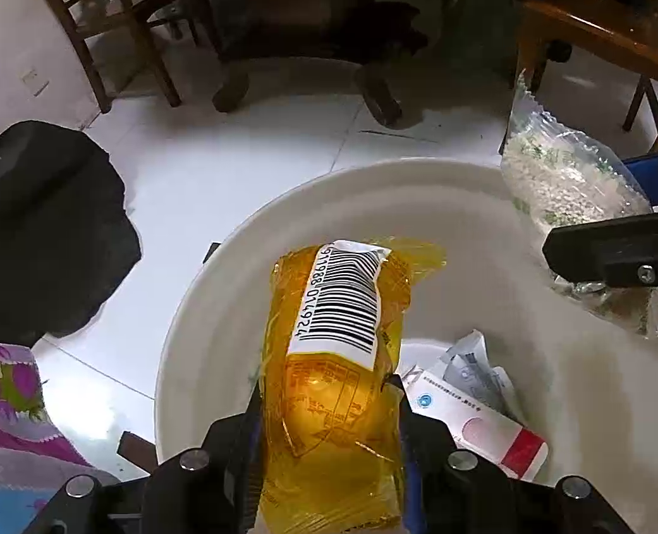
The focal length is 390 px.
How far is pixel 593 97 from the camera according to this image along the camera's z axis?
39.03 inches

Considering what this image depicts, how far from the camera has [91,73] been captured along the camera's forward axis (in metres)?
1.169

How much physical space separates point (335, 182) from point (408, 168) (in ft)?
0.130

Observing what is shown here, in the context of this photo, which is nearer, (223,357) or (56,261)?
(223,357)

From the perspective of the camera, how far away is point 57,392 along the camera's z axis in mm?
672

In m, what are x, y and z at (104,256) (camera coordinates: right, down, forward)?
(-0.539, -0.032, 0.827)

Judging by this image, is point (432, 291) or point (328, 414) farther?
point (432, 291)

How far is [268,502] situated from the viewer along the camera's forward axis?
8.9 cm

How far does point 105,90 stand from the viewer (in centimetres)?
130.6

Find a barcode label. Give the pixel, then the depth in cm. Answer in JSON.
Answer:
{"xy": [339, 304], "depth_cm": 10.5}

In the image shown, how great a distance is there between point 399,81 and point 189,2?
0.863 m

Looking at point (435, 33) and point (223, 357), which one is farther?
point (435, 33)

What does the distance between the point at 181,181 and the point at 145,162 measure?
0.198 metres

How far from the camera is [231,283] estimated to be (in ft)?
0.622

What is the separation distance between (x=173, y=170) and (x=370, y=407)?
1062 millimetres

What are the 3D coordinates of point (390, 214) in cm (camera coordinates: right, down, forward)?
(3.5, -3.0, 22.3)

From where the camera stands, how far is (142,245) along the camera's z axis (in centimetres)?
87.0

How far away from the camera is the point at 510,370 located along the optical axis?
0.297 meters
